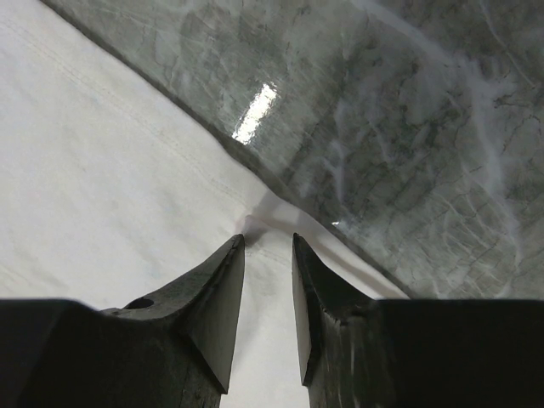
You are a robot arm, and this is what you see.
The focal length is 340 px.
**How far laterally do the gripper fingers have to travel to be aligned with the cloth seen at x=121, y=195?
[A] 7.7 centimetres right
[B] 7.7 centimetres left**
[B] 7.7 centimetres left

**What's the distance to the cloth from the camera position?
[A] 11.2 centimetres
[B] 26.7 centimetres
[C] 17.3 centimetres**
[C] 17.3 centimetres

